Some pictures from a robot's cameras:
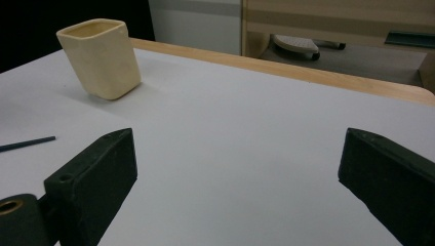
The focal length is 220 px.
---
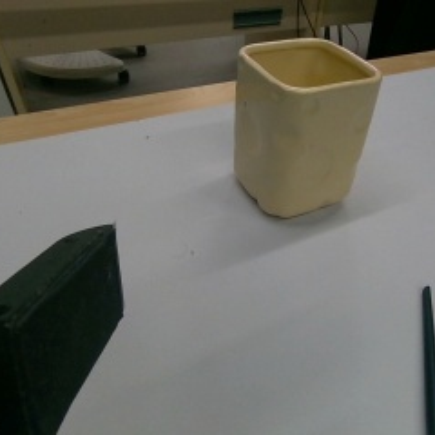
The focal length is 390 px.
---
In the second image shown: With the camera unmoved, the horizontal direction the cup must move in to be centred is left.
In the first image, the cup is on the left.
